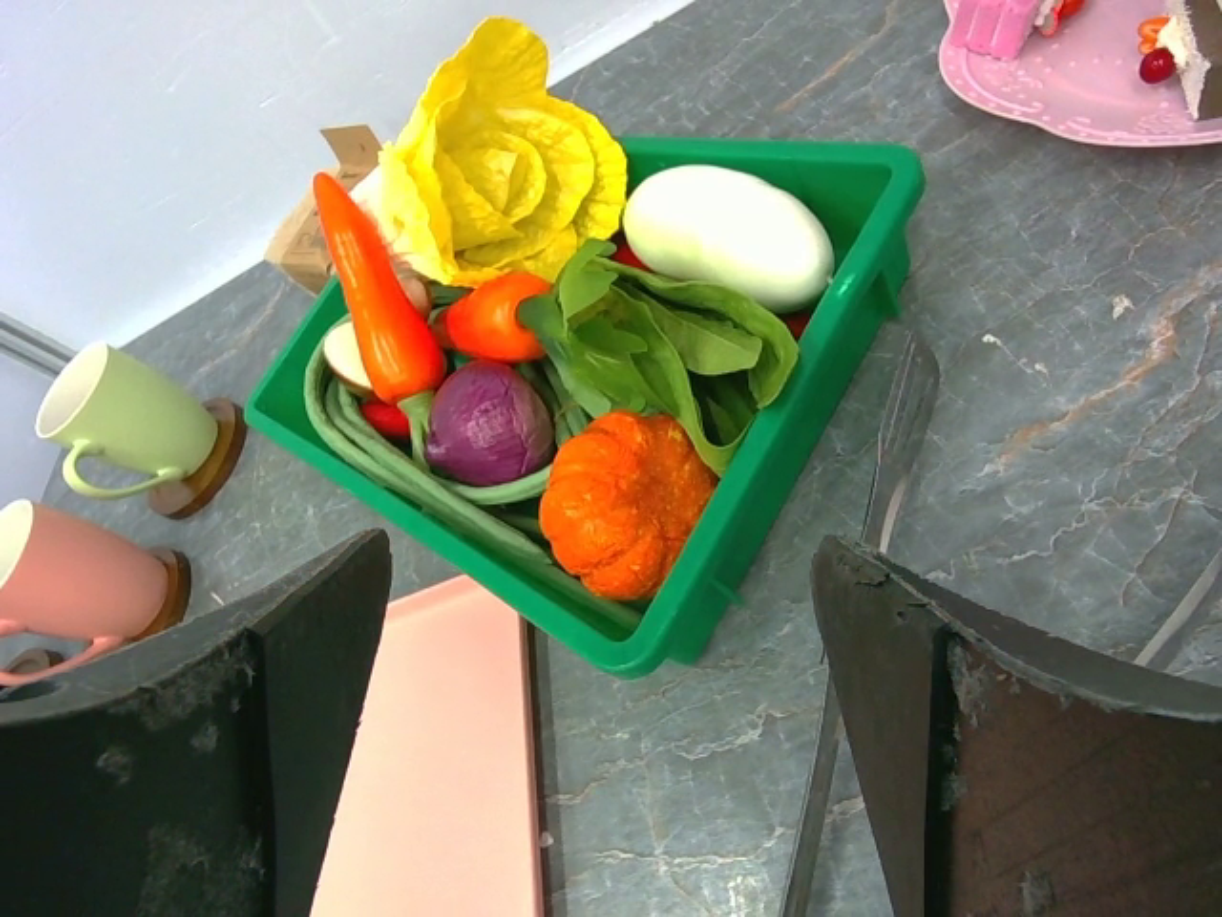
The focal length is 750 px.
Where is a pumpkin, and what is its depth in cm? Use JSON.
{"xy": [631, 486], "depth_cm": 29.1}
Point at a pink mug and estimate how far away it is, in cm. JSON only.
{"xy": [79, 581], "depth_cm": 49.3}
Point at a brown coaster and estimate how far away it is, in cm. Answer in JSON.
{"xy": [176, 497], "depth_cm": 60.2}
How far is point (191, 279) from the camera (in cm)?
81.0
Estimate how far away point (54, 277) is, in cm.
81.2
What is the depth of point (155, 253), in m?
0.79
